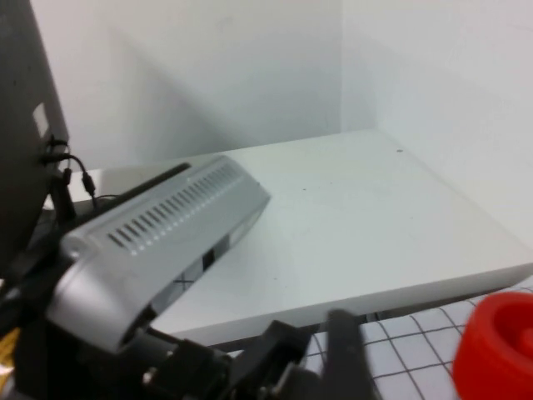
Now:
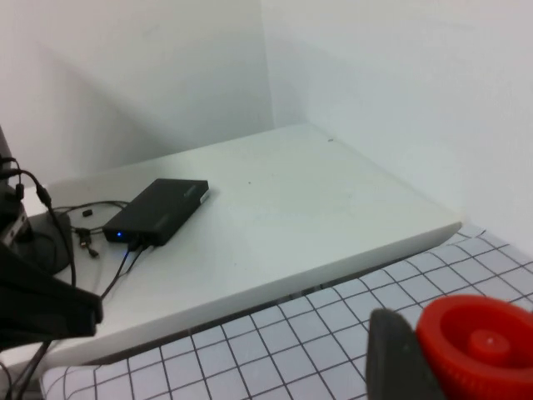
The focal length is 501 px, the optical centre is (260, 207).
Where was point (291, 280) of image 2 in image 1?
[334, 306]
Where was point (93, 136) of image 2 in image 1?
[154, 124]
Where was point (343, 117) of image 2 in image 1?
[416, 127]
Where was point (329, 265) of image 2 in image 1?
[379, 294]
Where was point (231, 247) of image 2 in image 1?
[274, 260]
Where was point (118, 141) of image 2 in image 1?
[178, 131]
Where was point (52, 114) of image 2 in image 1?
[115, 99]
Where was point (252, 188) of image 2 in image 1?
[306, 196]
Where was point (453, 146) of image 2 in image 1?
out of view
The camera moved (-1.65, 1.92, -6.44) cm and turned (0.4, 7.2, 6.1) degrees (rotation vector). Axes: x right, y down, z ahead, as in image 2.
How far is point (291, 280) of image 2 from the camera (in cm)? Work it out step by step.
Same point in image 1: (334, 306)
Lens distortion: small
With the camera's turn undone = (334, 306) rotated by (-0.4, -7.2, -6.1) degrees = (281, 303)
Disparity in y = 303 − 280 = 23 px
Pixels from centre = 303 − 207 = 96 px
Depth = (focal length × move down − pixels from centre × move ahead) ÷ disparity = (501 × 1.92 − 96 × (-6.44)) ÷ 23 = (961.92 − (-618.24)) ÷ 23 = 1580.16 ÷ 23 = 68.7 cm
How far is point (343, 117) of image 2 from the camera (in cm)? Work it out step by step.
Same point in image 1: (416, 127)
Lens distortion: small
With the camera's turn undone = (416, 127) rotated by (-0.4, -7.2, -6.1) degrees = (340, 121)
Disparity in y = 121 − 117 = 4 px, too small to triangulate
Depth by eye ≈ 101.0 cm
